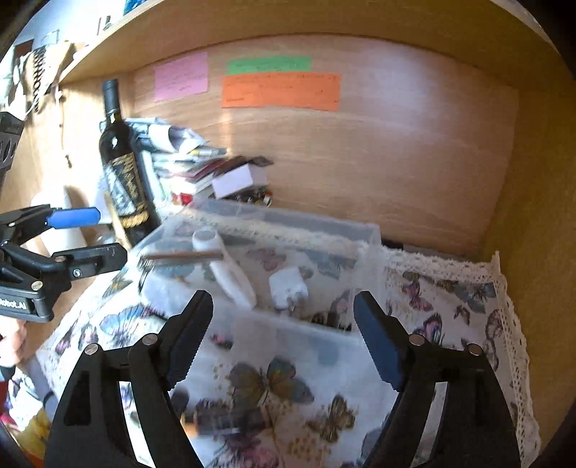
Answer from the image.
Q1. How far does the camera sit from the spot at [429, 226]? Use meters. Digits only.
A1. 0.332

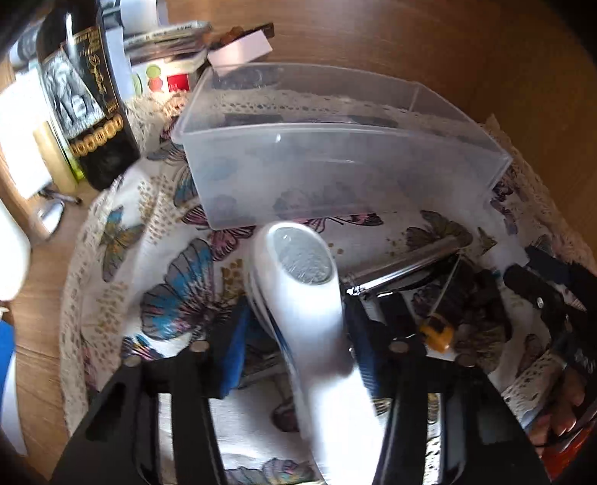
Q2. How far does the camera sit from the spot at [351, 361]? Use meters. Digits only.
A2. 0.086

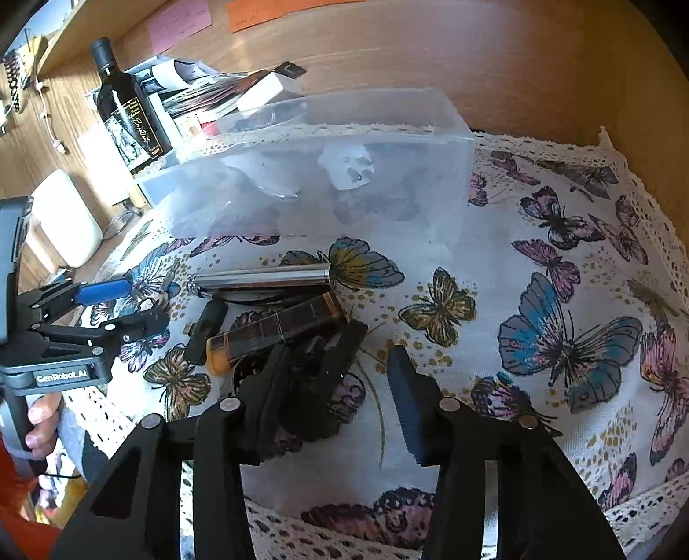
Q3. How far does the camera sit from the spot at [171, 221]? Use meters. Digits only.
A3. 0.205

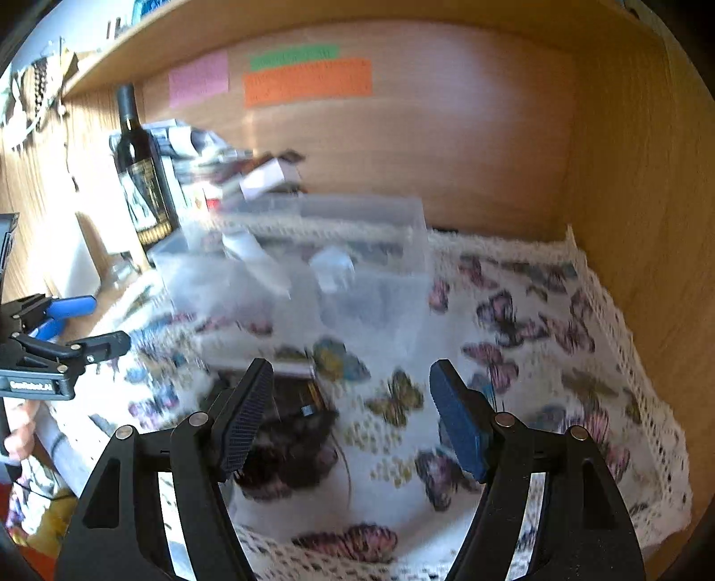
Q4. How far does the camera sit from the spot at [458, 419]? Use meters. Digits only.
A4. 0.073

